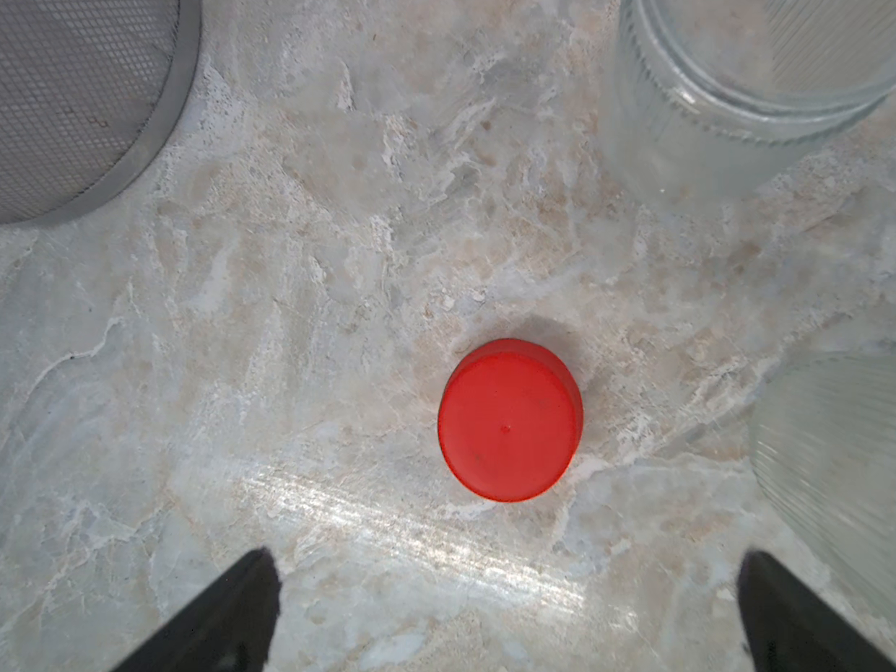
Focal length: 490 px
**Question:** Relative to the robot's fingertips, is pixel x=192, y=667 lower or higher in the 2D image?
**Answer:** lower

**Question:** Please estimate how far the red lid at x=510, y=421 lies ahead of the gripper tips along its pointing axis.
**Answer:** approximately 114mm

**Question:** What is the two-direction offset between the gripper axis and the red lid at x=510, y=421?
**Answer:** left 3mm, down 58mm

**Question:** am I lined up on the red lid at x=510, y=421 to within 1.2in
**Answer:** no

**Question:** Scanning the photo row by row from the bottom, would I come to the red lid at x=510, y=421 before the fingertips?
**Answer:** no

